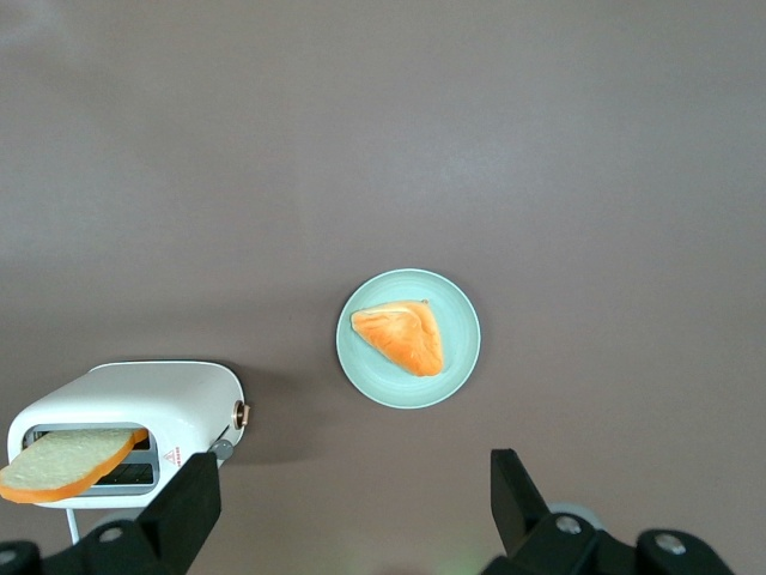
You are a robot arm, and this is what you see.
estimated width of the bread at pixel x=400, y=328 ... 9.0 cm.
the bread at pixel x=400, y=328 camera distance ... 61.4 cm.
